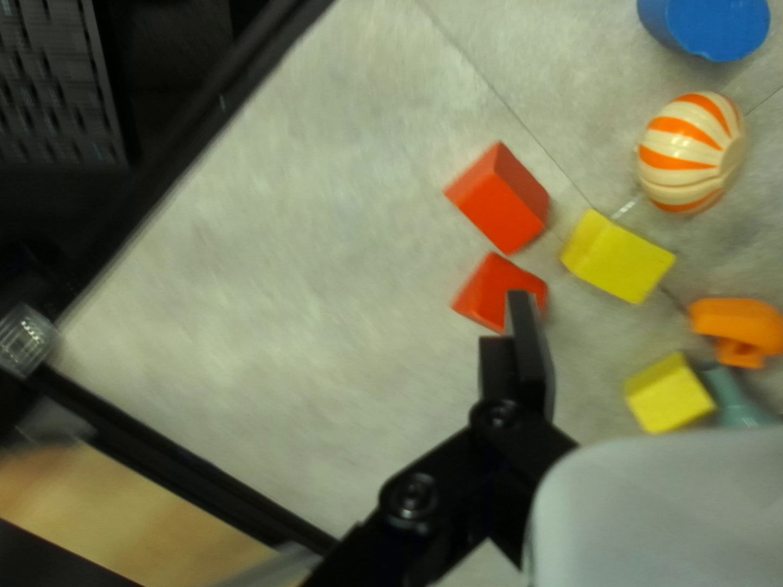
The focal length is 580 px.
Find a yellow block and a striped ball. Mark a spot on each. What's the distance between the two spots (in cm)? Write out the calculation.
Yellow block: pixel (616, 257), depth ≈ 28.9 cm
Striped ball: pixel (691, 152), depth ≈ 25.0 cm
Gap in the image plane ≈ 4.8 cm
Depth gap = 28.9 − 25.0 = 3.9 cm
Total distance = √(gap in the image plane² + depth gap²) = √(4.8² + 3.9²) = 6.2 cm
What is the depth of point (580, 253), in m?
0.294
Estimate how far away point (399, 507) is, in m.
0.094
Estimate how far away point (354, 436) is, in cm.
39.3
